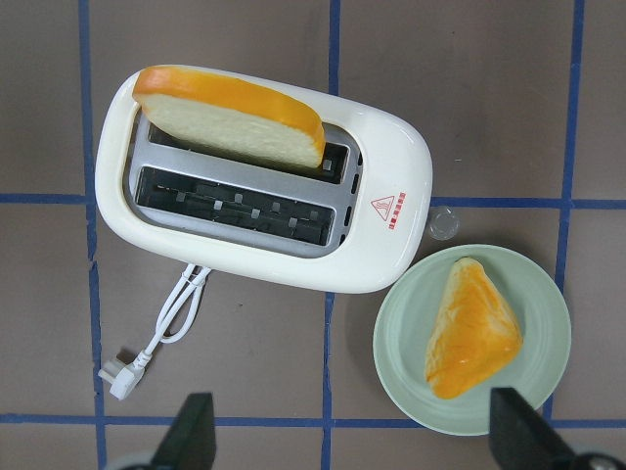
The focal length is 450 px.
### Can you tell how far the spot at [291, 46] is from the camera?
[A] 100 mm
[B] 48 mm
[C] 209 mm
[D] 439 mm
D

### Of the spot at [337, 211] and the spot at [541, 65], which lies nearer to the camera?
[A] the spot at [541, 65]
[B] the spot at [337, 211]
B

### the spot at [394, 382] or the spot at [514, 446] nearer to camera
[A] the spot at [514, 446]
[B] the spot at [394, 382]
A

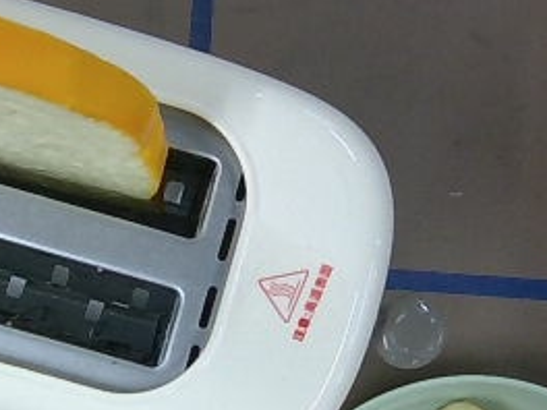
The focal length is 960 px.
### Can you tell how far the spot at [490, 210] is from the camera?
[A] 751 mm
[B] 470 mm
[C] 1917 mm
[D] 1200 mm
B

### Of the spot at [487, 59] and the spot at [237, 218], which lies nearer to the camera?
[A] the spot at [237, 218]
[B] the spot at [487, 59]
A

### the spot at [79, 5] or the spot at [160, 199] nearer to camera
[A] the spot at [160, 199]
[B] the spot at [79, 5]
A

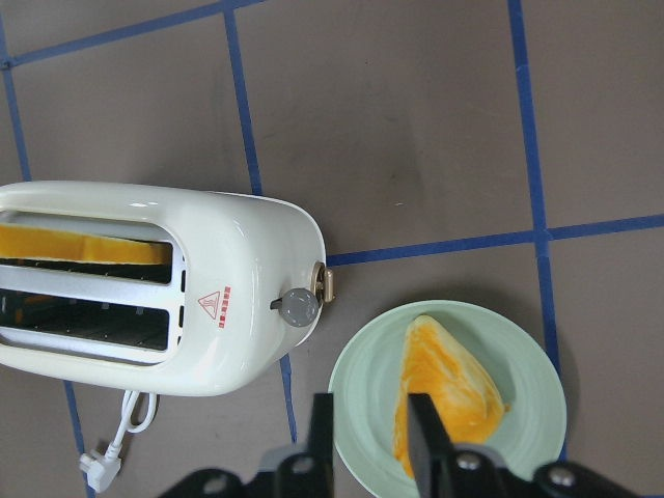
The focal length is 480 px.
### Can you tell how far the spot at [427, 174] is from the camera?
[A] 141 mm
[B] 692 mm
[C] 407 mm
[D] 240 mm
C

### Of the spot at [624, 32] and the spot at [263, 363], which lies nearer to the camera?
[A] the spot at [624, 32]
[B] the spot at [263, 363]
B

### the spot at [126, 356] or the spot at [636, 313] nearer to camera
[A] the spot at [126, 356]
[B] the spot at [636, 313]
A

